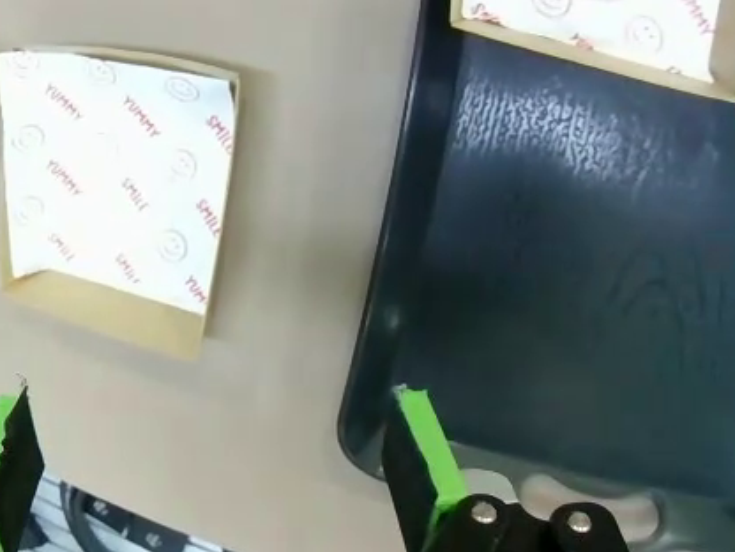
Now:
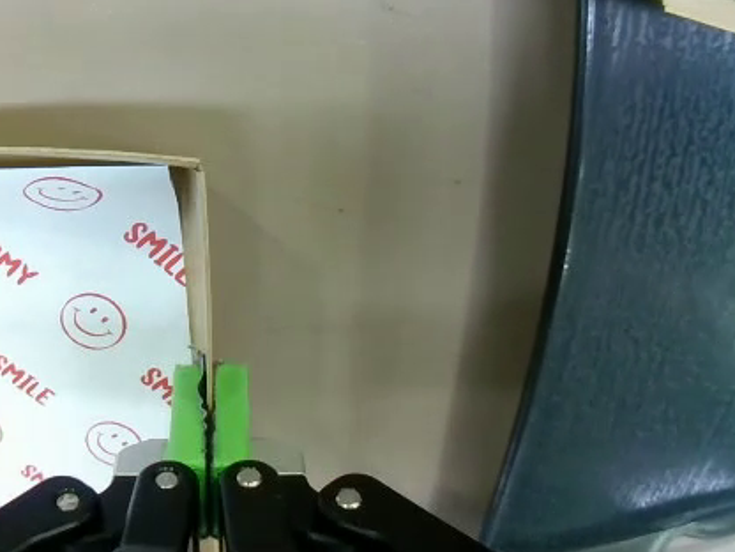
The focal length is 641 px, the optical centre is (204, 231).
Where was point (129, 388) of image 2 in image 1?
[189, 209]
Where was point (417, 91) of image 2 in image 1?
[358, 75]
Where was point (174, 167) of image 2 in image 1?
[231, 83]
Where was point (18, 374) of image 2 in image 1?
[134, 190]
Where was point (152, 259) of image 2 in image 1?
[217, 136]
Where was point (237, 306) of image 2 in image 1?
[253, 173]
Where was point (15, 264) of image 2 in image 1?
[150, 125]
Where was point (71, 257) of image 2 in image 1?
[179, 126]
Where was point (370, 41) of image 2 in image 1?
[338, 47]
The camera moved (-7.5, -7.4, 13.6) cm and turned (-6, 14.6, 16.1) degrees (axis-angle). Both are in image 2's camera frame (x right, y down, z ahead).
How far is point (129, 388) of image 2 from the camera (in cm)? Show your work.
Match in image 1: (189, 209)
Lens distortion: small
With the camera's turn undone = (189, 209) rotated by (6, -14.6, -16.1) degrees = (6, 169)
Parallax in y = 169 - 388 = -219 px
Pixels from centre = 169 - 231 = -62 px
Depth = (focal length * move down - pixels from centre * move ahead) / parallax = (641 * (-7.4) - (-62) * 13.6) / (-219) = (-4743.4 - (-843.2)) / (-219) = -3900.2 / (-219) = 17.8 cm
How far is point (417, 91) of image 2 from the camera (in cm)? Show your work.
Match in image 1: (358, 75)
Lens distortion: too large to triangulate
Depth ~ 13.8 cm
